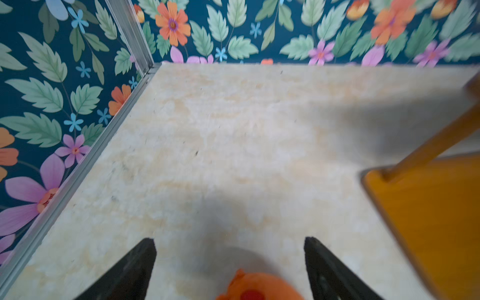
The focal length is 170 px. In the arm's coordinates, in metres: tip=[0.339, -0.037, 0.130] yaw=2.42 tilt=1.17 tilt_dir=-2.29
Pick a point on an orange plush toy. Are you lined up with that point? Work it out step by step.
Orange plush toy: at (259, 285)
Spot straight below the gripper: (234, 272)
Error right in the image ≈ 0.022 m
Error up in the image ≈ -0.013 m
Image right, in the arm's axes = (cos(yaw), sin(yaw)) = (cos(2.42), sin(2.42)) = (-0.751, 0.661)
Image up, in the arm's axes = (-sin(yaw), cos(yaw)) = (-0.661, -0.751)
Move = error right * image right + error up * image up = 0.022 * (-0.751, 0.661) + (-0.013) * (-0.661, -0.751) = (-0.008, 0.024) m
Target = tip + move = (0.339, -0.037) + (-0.008, 0.024) = (0.331, -0.013) m
Length of the move = sqrt((-0.008)^2 + 0.024^2) = 0.025 m
Lined up (within 0.02 m)? 0.025 >= 0.02, so no
